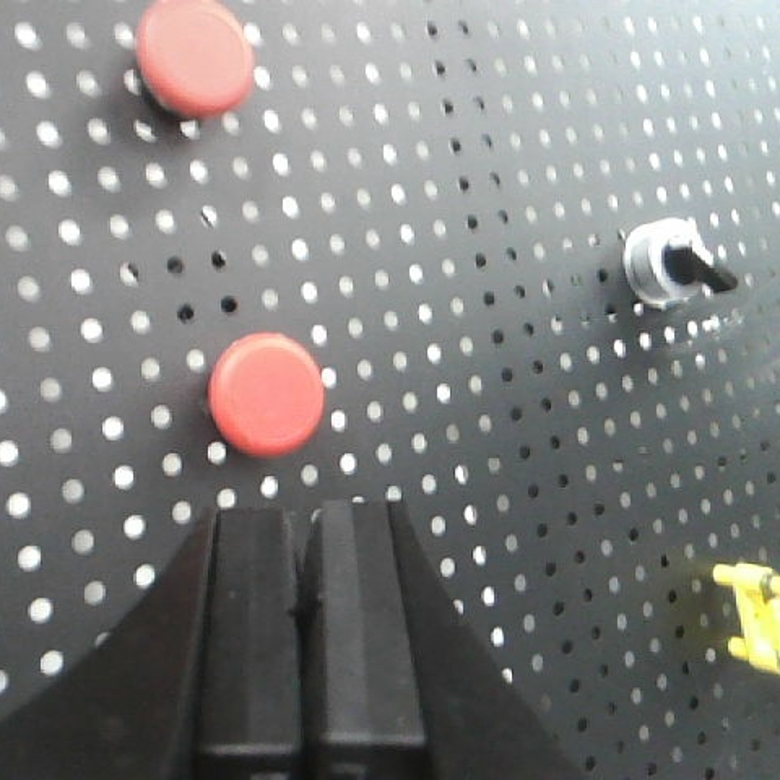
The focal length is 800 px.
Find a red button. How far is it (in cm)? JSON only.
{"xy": [197, 54], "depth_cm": 24.7}
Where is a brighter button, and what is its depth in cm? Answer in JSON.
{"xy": [267, 395], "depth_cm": 25.0}
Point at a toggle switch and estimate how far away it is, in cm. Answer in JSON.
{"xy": [671, 265], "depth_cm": 33.4}
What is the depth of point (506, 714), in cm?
7.2
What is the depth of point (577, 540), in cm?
33.1
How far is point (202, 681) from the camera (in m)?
0.078
